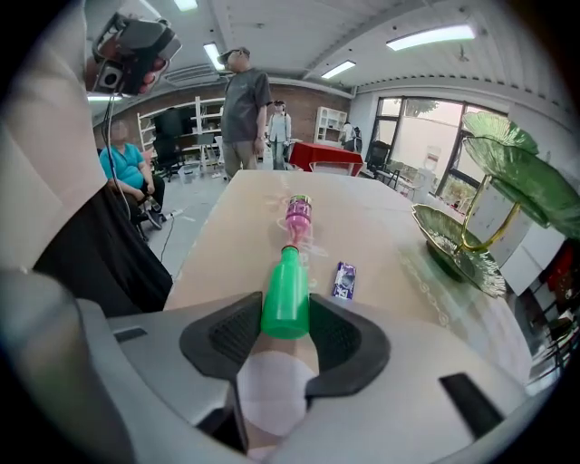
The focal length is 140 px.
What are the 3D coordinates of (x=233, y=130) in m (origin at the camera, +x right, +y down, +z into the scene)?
(-0.456, -0.822, 0.970)

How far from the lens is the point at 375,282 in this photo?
143 millimetres

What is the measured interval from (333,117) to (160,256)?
561.6 centimetres

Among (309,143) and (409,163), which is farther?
(409,163)

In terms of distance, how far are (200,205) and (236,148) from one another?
1.114 meters

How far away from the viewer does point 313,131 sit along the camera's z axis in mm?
4088

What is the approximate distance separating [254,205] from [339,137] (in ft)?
17.878

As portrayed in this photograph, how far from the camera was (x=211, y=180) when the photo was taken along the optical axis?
256.2 cm

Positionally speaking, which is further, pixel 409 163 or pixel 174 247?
pixel 409 163

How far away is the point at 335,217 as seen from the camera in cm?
25.3

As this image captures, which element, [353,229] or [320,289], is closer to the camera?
[320,289]

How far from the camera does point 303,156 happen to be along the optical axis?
4.980ft

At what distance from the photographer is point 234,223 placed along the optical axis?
0.215 meters

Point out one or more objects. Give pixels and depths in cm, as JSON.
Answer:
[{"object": "purple packet", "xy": [343, 280], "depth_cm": 13.4}, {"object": "green bottle", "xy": [288, 281], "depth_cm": 10.8}, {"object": "pink bottle", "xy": [298, 216], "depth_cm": 18.5}]

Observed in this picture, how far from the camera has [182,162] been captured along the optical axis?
325.3 centimetres

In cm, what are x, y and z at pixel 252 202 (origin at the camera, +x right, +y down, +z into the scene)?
(-7.2, -5.3, 27.4)

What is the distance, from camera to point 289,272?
0.115 metres

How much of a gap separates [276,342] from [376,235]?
8.75 inches
